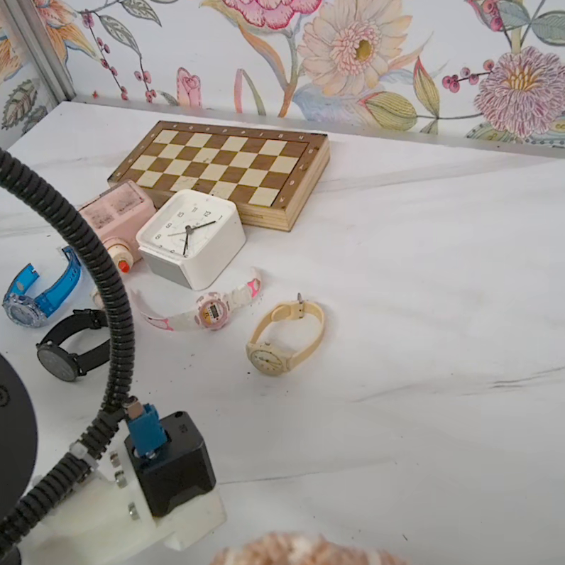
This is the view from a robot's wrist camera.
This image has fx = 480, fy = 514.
Operator: To get the white square clock centred in the shot as soon as possible, should the camera turn right or left? Return JSON.
Robot: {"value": "left"}
Operator: To tow the white square clock toward the nearer side edge of the picture, do you pull it right? Return JSON.
Robot: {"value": "no"}
